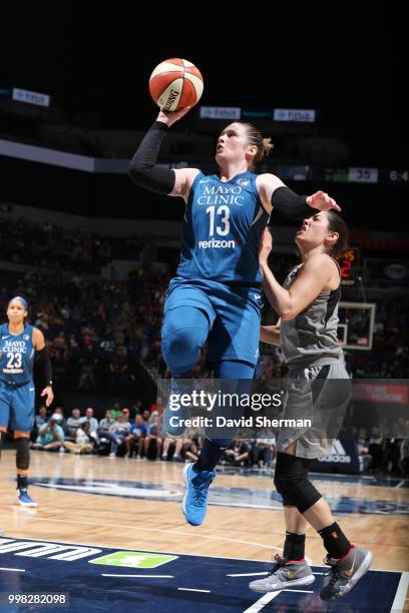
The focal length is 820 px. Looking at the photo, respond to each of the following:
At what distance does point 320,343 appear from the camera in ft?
16.7

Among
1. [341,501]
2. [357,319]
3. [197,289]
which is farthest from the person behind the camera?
[357,319]

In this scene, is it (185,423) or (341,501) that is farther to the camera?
(341,501)

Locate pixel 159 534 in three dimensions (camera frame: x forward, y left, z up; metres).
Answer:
(7.59, 0.41, -2.10)

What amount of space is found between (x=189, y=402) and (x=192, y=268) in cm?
78

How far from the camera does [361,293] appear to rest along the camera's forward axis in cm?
2053

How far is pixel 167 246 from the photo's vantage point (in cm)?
3484

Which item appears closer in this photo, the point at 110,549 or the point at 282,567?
the point at 282,567

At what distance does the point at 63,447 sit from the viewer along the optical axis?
19.8 m

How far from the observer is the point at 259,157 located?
5.09m

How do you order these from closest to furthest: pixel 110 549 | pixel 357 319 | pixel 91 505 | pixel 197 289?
pixel 197 289
pixel 110 549
pixel 91 505
pixel 357 319

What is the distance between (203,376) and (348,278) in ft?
19.2

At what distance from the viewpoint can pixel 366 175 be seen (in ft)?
109

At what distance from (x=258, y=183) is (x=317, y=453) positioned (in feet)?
5.39

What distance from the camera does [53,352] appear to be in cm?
2358

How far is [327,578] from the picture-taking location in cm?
520

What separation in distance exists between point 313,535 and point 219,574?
2576mm

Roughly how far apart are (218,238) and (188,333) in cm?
61

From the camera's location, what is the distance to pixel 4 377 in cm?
902

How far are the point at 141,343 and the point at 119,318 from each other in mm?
3453

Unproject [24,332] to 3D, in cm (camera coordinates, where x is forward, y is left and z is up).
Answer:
(910, 199, -28)

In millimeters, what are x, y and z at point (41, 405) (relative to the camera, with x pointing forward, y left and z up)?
(21391, 4235, -2567)
